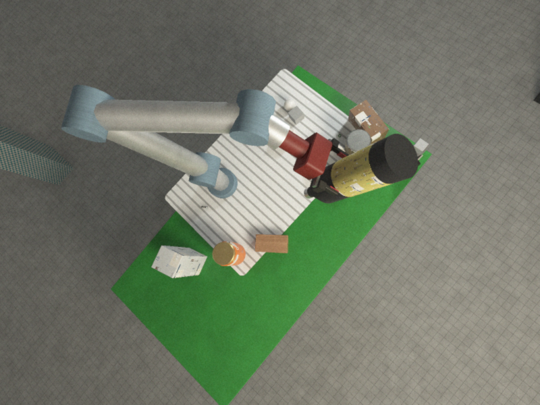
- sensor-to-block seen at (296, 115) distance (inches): 44
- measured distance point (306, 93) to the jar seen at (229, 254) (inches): 25
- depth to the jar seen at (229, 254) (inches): 38
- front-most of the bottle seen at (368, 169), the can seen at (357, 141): bottle
